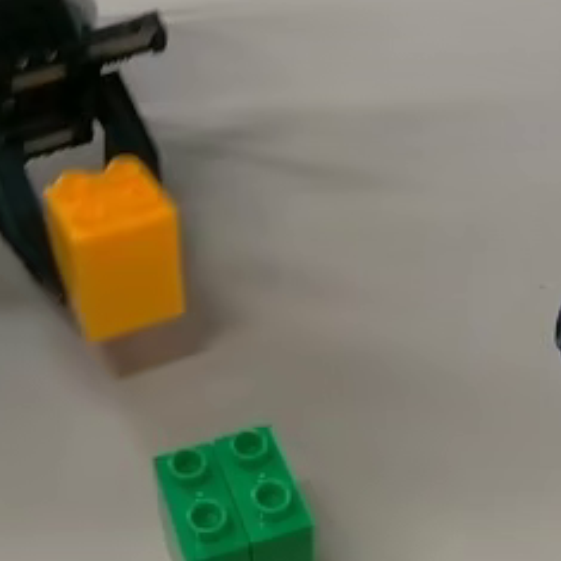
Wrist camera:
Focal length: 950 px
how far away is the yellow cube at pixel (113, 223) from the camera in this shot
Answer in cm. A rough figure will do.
25

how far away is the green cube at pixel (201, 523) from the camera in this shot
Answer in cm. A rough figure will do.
21

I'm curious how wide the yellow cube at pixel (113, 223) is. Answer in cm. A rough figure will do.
3

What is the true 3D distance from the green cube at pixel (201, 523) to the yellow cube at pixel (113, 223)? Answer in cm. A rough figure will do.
8

